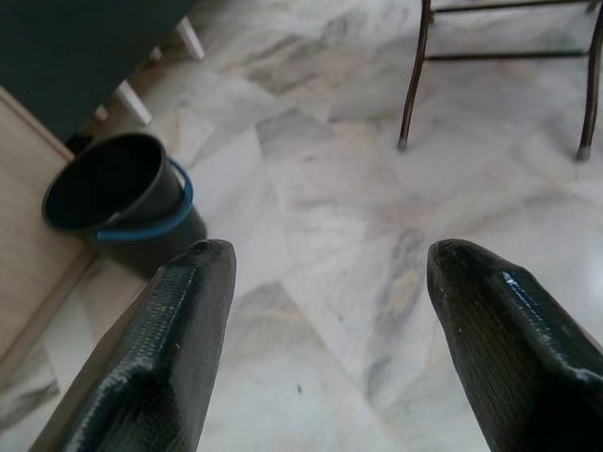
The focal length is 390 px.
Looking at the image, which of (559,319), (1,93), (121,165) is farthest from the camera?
(121,165)

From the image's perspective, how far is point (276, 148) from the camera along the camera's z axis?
114.9 centimetres

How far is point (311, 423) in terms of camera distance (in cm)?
70.2

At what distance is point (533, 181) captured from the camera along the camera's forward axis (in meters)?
0.887

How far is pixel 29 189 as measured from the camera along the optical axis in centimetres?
85.6

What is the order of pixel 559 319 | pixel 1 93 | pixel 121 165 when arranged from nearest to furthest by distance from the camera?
pixel 559 319, pixel 1 93, pixel 121 165

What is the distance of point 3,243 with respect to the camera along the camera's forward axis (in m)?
0.826

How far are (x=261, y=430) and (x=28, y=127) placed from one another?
0.808 m

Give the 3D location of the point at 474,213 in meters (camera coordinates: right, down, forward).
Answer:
(0.393, -0.034, 0.873)

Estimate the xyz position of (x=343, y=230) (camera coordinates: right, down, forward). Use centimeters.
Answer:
(9.7, 0.6, 92.6)

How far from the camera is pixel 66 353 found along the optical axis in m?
0.905

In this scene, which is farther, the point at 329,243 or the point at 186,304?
the point at 329,243

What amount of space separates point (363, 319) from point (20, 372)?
0.822 meters

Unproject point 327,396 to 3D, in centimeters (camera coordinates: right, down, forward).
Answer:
(4.5, 32.1, 72.3)

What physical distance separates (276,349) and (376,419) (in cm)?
23.8

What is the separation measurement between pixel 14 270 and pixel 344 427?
30.95 inches

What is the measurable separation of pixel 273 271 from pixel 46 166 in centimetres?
58.0

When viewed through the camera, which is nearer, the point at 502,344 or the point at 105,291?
the point at 502,344

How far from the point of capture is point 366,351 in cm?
75.5

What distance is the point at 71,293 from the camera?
100.7cm

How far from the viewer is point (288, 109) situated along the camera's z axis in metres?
1.242

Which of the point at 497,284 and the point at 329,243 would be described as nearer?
the point at 497,284

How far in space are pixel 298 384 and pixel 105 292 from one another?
22.57 inches
